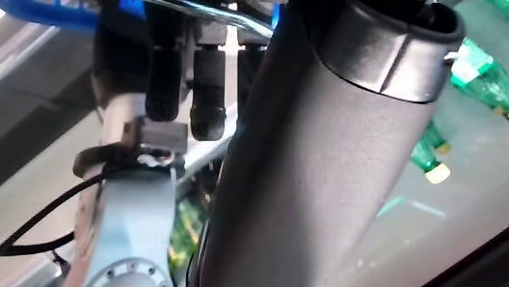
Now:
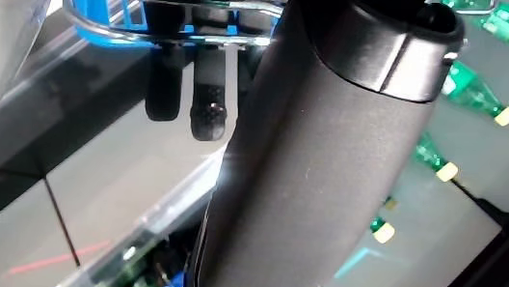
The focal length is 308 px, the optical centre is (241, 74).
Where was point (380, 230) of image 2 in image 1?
[433, 171]
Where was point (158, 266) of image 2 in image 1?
[201, 187]
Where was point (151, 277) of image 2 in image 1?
[195, 199]
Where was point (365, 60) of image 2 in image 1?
moved
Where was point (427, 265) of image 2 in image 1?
[477, 211]
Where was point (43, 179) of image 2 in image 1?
[95, 107]
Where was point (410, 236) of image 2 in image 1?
[462, 181]
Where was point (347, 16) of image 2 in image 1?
on the gripper
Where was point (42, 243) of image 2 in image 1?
hidden
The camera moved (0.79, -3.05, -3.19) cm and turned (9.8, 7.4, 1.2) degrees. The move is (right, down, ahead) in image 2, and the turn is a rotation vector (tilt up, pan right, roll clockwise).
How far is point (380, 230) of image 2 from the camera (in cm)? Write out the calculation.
In image 1: (433, 171)
Lens distortion: small
Without the rotation = (433, 171) rotated by (-9.8, -7.4, -1.2) degrees = (395, 220)
Shift in x = 395 − 380 = 15 px
Pixels from centre = 395 − 241 = 154 px
Depth = (focal length × move right − pixels from centre × move ahead) / shift = (308 × 0.79 − 154 × (-3.19)) / 15 = (243.32 − (-491.26)) / 15 = 734.58 / 15 = 49.0 cm
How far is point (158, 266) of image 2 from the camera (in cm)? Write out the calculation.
In image 1: (201, 187)
Lens distortion: small
Without the rotation = (201, 187) rotated by (-9.8, -7.4, -1.2) degrees = (158, 257)
Shift in y = 257 − 266 = -9 px, too small to triangulate
Estimated depth ≈ 54.4 cm
